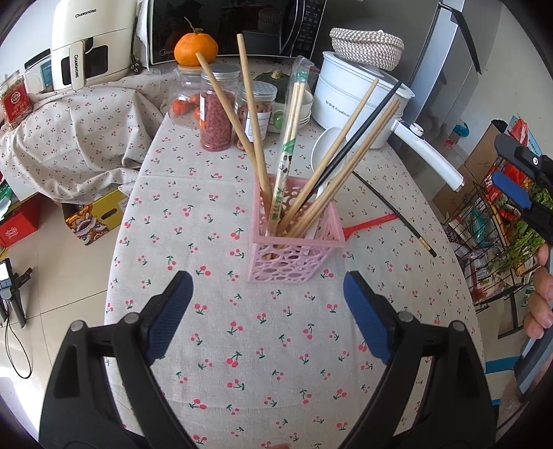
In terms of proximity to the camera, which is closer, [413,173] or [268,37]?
[268,37]

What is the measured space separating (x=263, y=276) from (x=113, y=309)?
0.18 m

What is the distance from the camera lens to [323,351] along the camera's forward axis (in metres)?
0.19

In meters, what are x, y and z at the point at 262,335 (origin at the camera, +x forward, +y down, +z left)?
(0.199, 0.124, 0.005)

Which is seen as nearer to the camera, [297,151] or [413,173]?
[297,151]

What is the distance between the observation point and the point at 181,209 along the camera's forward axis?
27.2 centimetres

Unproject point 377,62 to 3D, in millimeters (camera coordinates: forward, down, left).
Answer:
(308, -320, -229)

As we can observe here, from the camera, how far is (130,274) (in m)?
0.21

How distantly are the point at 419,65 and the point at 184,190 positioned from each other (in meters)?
0.68

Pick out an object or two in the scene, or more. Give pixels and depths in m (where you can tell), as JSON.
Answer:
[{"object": "single black chopstick", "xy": [398, 214], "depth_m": 0.339}, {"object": "air fryer", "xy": [88, 41]}, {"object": "white spoon", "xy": [327, 147]}, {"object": "pink perforated holder", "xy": [296, 247], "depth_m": 0.171}, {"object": "wire rack", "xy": [498, 241]}]

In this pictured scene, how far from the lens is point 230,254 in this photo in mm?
250

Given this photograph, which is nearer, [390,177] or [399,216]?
[399,216]

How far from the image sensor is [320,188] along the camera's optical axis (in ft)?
0.66

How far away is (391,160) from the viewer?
1.494 feet

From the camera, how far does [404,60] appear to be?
39.1 centimetres

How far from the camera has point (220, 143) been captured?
1.129 ft

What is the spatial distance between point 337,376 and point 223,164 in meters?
0.34

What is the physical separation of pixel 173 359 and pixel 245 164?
0.30 metres
